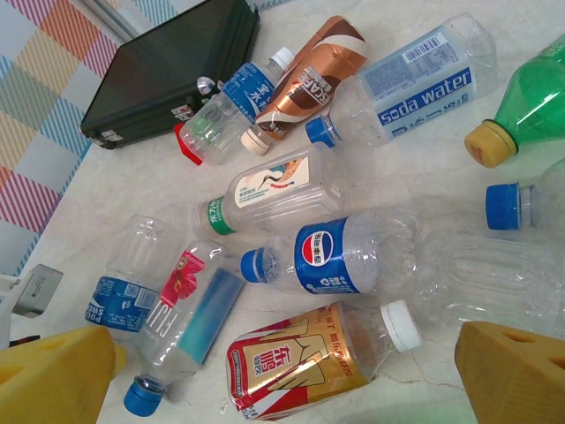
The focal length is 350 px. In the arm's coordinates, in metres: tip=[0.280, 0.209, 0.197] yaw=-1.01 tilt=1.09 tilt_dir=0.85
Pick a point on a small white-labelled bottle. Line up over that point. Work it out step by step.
Small white-labelled bottle: at (297, 189)
Spot straight below the gripper: (418, 392)
Offset right in the image ≈ -0.053 m
Offset up in the image ≈ 0.144 m
Image right, in the arm's axes = (cos(yaw), sin(yaw)) = (cos(-1.01), sin(-1.01)) = (0.532, -0.847)
Image up, in the arm's axes = (-sin(yaw), cos(yaw)) = (0.847, 0.532)
Move = offset right · image right + offset up · image up = -0.053 · (0.532, -0.847) + 0.144 · (0.847, 0.532) = (0.094, 0.121) m
Target = tip + move = (0.280, 0.209) + (0.094, 0.121) = (0.374, 0.330) m
Distance to move = √(0.094² + 0.121²) = 0.153 m
Lined up before the move (within 0.02 m)? 0.153 ≥ 0.02, so no
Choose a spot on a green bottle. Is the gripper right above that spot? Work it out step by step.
Green bottle: at (531, 115)
Spot straight below the gripper: (418, 392)
Offset right in the image ≈ 0.111 m
Offset up in the image ≈ 0.151 m
Image right, in the arm's axes = (cos(yaw), sin(yaw)) = (cos(-1.01), sin(-1.01)) = (0.532, -0.847)
Image up, in the arm's axes = (-sin(yaw), cos(yaw)) = (0.847, 0.532)
Move = offset right · image right + offset up · image up = 0.111 · (0.532, -0.847) + 0.151 · (0.847, 0.532) = (0.187, -0.014) m
Target = tip + move = (0.280, 0.209) + (0.187, -0.014) = (0.467, 0.195) m
Distance to move = √(0.187² + (-0.014)²) = 0.188 m
Lined up (within 0.02 m)? 0.188 ≥ 0.02, so no
